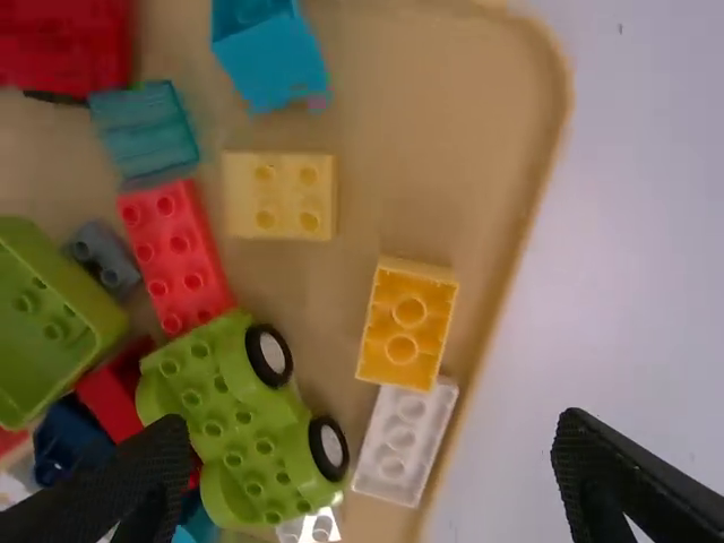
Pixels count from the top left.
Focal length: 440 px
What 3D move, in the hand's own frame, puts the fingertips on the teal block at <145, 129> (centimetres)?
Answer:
The TCP reaches the teal block at <145, 129> after a tool-frame translation of 8.6 cm to the left, 5.0 cm up and 10.2 cm forward.
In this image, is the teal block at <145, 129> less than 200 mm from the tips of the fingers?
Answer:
Yep
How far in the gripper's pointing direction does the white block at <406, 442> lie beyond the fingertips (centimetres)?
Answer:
The white block at <406, 442>: 7.3 cm.
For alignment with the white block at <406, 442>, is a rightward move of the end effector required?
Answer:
Yep
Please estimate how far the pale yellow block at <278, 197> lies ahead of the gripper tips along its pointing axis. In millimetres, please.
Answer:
Still 91 mm.
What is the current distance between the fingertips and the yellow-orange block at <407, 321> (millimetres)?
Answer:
About 80 mm from the yellow-orange block at <407, 321>.
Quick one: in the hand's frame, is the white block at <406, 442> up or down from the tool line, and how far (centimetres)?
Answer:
The TCP, moving up or down in the gripper's frame to center on the white block at <406, 442>, needs to go 8.0 cm down.
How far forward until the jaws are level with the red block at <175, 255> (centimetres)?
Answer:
It's 9.7 cm.
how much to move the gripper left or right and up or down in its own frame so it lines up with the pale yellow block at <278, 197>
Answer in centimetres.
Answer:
Move the gripper 3.5 cm to the left and 2.6 cm up.
